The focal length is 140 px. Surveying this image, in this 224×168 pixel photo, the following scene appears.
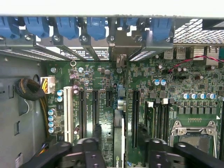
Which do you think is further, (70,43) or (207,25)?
(70,43)

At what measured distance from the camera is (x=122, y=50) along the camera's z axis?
0.386 ft

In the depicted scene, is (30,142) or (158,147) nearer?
(158,147)

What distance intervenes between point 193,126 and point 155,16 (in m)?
0.214

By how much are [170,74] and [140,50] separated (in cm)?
12.0

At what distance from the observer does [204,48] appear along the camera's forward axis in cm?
18.2

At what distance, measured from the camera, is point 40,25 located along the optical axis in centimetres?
8.5

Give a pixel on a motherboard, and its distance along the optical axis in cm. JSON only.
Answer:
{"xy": [105, 84], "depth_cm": 21.1}

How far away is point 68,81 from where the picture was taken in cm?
21.0

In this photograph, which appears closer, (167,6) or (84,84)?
(167,6)

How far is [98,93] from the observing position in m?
0.212

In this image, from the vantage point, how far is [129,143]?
0.712ft

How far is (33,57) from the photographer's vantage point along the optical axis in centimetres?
15.7

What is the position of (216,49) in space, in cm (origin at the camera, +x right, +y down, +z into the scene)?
(13.9, -4.8, 18.1)

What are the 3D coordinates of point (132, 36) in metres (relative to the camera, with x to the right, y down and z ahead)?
(0.015, -0.035, 0.100)

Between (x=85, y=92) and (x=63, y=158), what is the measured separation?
0.131 metres

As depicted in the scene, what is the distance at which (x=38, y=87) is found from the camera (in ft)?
0.571

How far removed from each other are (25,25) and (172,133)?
23.0cm
